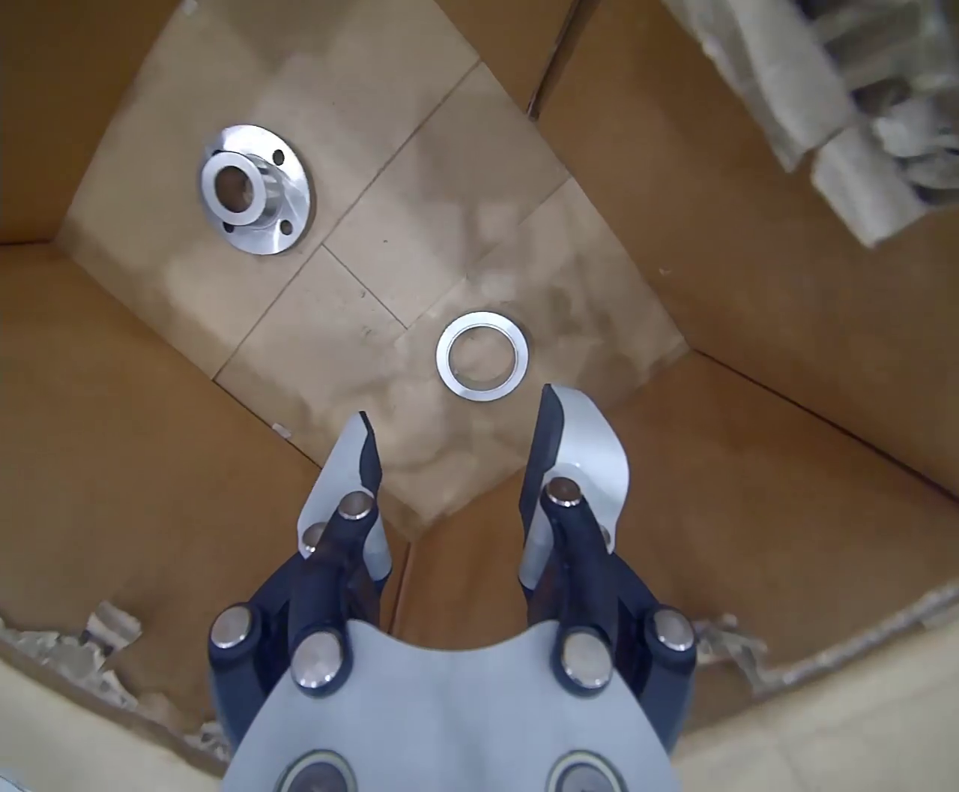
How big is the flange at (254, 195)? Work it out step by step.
Physical span ≈ 5.9 cm
Endpoints: (254, 126), (254, 253)
Apparent span = 253 − 126 = 127 px
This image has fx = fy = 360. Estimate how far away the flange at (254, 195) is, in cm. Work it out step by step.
Depth = focal length × physical span ÷ apparent span = 360 × 5.9 ÷ 127 = 16.7 cm
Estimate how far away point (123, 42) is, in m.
0.134
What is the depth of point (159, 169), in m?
0.172
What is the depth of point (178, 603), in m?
0.140
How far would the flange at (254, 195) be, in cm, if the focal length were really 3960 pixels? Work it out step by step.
Depth = focal length × physical span ÷ apparent span = 3960 × 5.9 ÷ 127 = 184.0 cm
